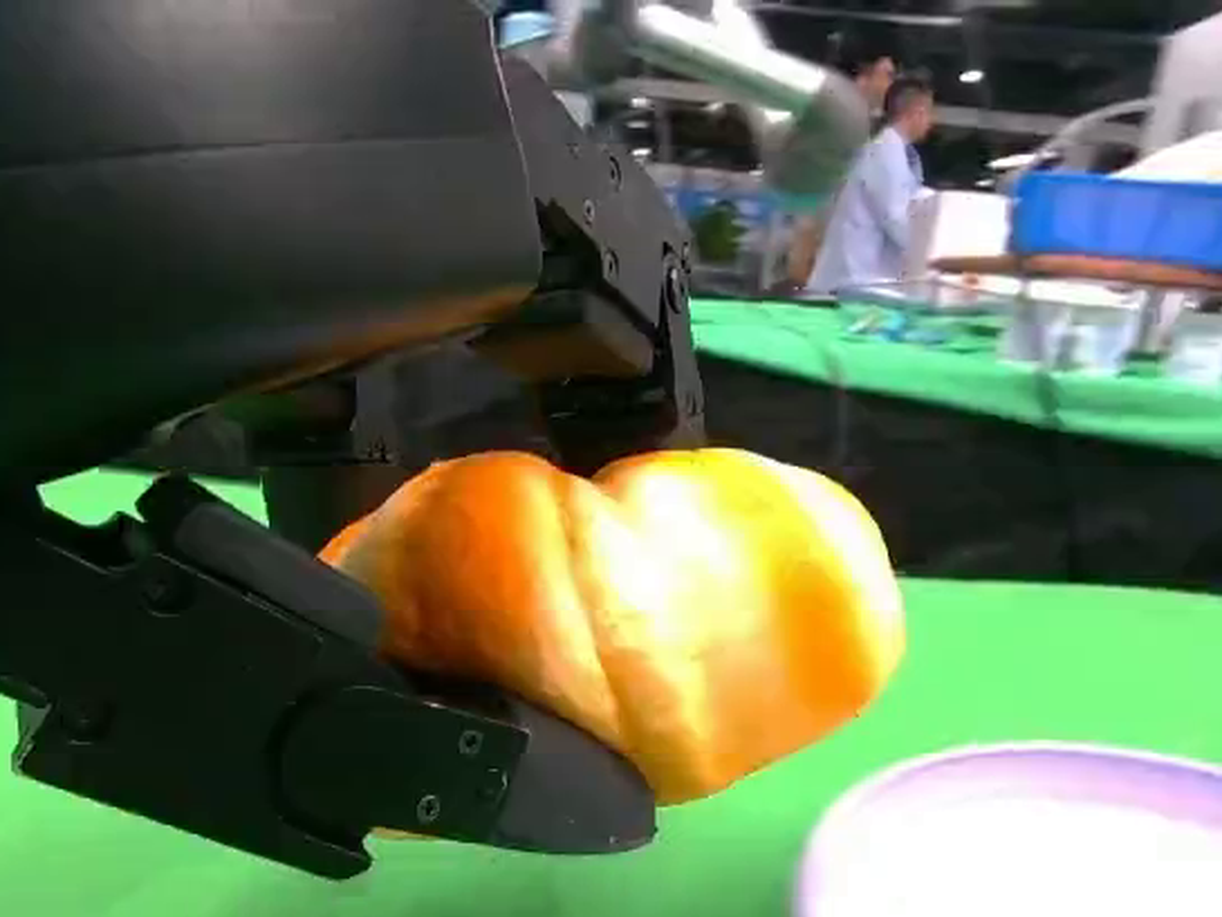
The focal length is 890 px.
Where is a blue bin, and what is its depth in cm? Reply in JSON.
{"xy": [1202, 225], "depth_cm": 80.8}
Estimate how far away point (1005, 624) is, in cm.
41.4
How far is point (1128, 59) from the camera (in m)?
3.297
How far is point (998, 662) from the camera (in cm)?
37.2
